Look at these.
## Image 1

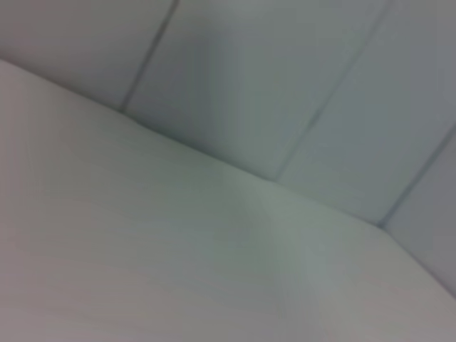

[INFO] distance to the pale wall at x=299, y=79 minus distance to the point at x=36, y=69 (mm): 149
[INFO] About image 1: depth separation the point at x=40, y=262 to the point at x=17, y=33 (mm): 385
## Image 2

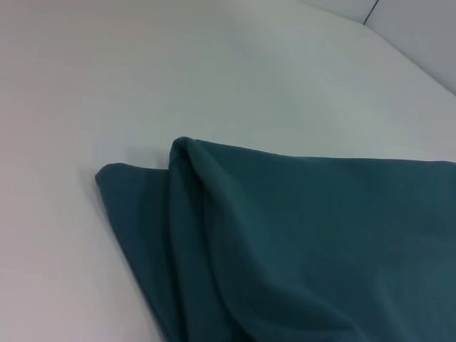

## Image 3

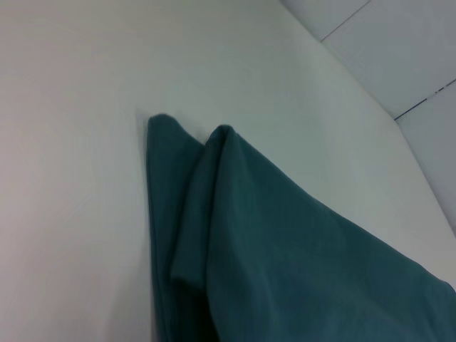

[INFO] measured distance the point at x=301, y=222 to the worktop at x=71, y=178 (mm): 248
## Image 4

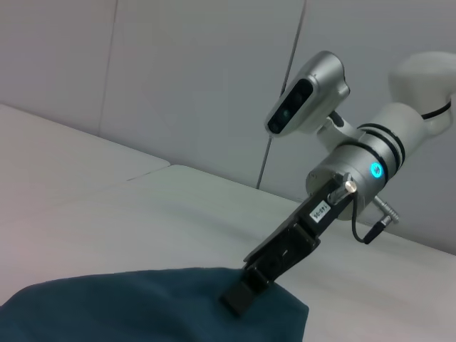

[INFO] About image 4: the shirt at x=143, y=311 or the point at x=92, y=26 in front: shirt at x=143, y=311
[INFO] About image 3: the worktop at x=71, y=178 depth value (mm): 247
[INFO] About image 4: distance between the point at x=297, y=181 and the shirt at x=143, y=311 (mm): 536
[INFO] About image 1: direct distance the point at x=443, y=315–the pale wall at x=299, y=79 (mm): 545
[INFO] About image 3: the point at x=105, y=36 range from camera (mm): 357
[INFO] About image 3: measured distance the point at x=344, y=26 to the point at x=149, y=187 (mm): 916
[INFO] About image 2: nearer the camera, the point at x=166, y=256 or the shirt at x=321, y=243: point at x=166, y=256
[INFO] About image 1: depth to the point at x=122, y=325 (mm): 352
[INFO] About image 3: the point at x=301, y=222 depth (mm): 429
